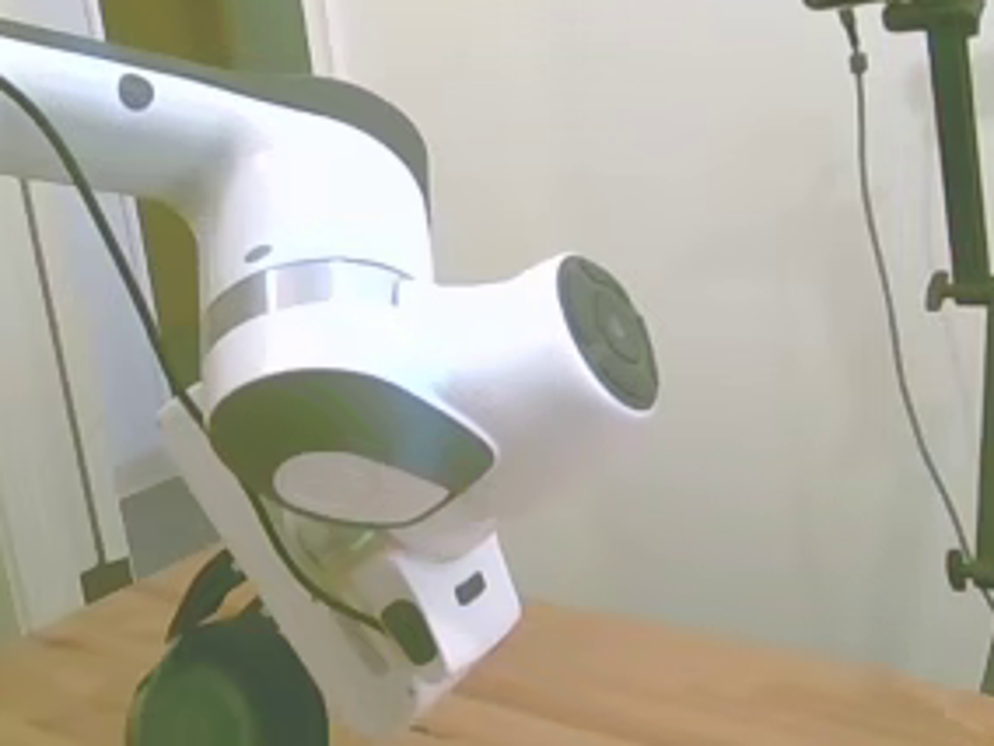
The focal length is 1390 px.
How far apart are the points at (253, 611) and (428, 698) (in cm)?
11.9
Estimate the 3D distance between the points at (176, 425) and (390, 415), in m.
0.222
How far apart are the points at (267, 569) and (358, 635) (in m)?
0.058
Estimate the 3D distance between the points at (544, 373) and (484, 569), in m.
0.157
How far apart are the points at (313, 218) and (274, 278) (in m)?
0.030
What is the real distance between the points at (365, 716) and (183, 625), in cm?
12.9
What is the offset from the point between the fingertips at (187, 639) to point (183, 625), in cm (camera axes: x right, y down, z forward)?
0.2, -1.1, -2.1
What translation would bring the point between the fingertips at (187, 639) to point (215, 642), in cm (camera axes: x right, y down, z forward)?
2.1, -0.4, -3.2
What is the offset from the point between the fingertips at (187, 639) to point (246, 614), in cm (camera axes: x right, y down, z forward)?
4.0, -2.3, -5.4
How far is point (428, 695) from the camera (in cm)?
63.6
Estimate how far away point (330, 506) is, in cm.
53.2
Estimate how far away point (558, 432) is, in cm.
53.4
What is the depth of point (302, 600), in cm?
67.4
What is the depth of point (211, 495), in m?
0.689
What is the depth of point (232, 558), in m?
0.706
